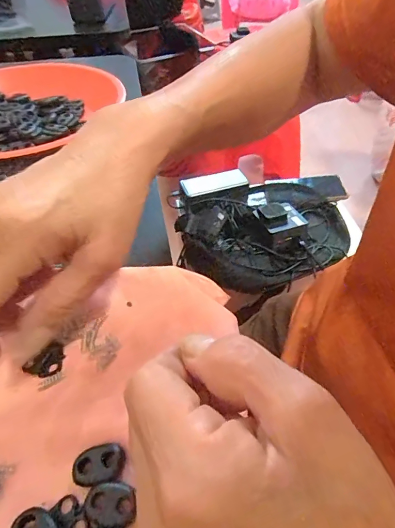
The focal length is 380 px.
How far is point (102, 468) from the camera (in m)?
0.164
